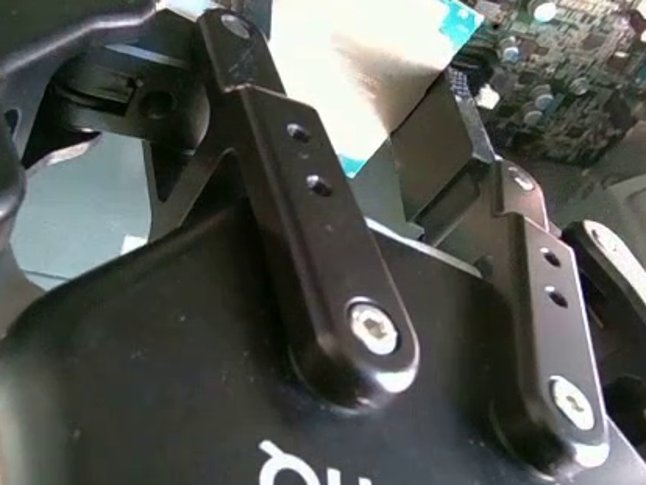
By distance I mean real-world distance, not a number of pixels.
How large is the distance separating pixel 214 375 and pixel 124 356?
0.010m

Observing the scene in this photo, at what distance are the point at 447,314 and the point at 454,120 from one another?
7.3 cm

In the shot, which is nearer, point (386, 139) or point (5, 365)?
point (5, 365)

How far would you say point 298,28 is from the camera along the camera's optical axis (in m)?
0.152

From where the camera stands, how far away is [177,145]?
12.6 cm

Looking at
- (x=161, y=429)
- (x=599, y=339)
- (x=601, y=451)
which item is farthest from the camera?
(x=599, y=339)

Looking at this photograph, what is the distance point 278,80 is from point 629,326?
84 mm

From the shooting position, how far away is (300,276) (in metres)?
0.077

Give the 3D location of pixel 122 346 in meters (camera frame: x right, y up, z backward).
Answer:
(-0.021, -0.011, -0.065)

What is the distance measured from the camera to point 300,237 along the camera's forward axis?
80 millimetres

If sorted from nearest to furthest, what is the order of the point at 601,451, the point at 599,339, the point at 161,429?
the point at 161,429, the point at 601,451, the point at 599,339

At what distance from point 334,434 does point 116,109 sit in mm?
78

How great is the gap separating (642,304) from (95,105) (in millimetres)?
113

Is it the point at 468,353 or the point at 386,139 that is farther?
the point at 386,139

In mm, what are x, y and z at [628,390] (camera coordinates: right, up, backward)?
(59, -29, -125)

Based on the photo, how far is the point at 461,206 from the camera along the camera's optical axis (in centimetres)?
14.6

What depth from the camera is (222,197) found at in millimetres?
106

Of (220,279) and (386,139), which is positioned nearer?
(220,279)

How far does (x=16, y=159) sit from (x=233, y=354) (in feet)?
0.117

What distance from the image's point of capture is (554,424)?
0.081 metres

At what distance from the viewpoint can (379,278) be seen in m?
0.083

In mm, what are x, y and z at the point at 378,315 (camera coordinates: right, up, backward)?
(7, -9, -77)

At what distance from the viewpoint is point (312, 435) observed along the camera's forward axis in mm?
69
